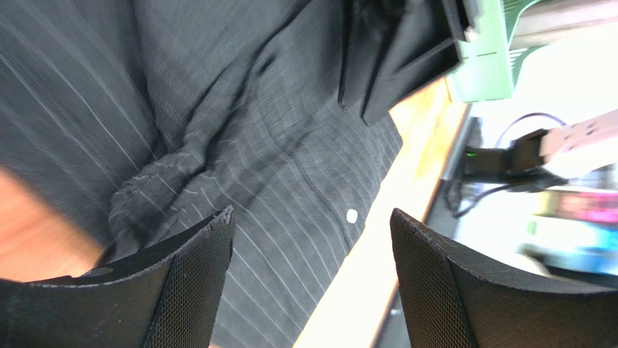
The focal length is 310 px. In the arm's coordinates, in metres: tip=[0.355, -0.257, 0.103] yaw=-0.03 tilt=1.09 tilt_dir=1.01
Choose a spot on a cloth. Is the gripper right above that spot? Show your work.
Cloth: at (175, 119)
Going straight down, the gripper lands at: (224, 203)
Error right in the image ≈ -0.035 m
Error up in the image ≈ 0.052 m
Image right, in the arm's axes = (cos(yaw), sin(yaw)) = (cos(-0.03), sin(-0.03)) = (1.000, -0.030)
Image up, in the arm's axes = (-sin(yaw), cos(yaw)) = (0.030, 1.000)
Move = error right × image right + error up × image up = -0.035 × (1.000, -0.030) + 0.052 × (0.030, 1.000) = (-0.033, 0.053) m
Goal = tip + move = (0.355, -0.257) + (-0.033, 0.053) = (0.322, -0.204) m
Distance to move = √((-0.033)² + 0.053²) = 0.062 m
Lined up (within 0.02 m)? 0.062 ≥ 0.02, so no
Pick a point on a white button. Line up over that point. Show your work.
White button: at (353, 214)
Going straight down, the gripper lands at: (224, 203)
Error right in the image ≈ 0.132 m
Error up in the image ≈ -0.016 m
Image right, in the arm's axes = (cos(yaw), sin(yaw)) = (cos(-0.03), sin(-0.03)) = (1.000, -0.030)
Image up, in the arm's axes = (-sin(yaw), cos(yaw)) = (0.030, 1.000)
Move = error right × image right + error up × image up = 0.132 × (1.000, -0.030) + (-0.016) × (0.030, 1.000) = (0.132, -0.020) m
Goal = tip + move = (0.355, -0.257) + (0.132, -0.020) = (0.487, -0.277) m
Distance to move = √(0.132² + (-0.020)²) = 0.134 m
Already lined up (within 0.02 m)? 0.134 ≥ 0.02, so no
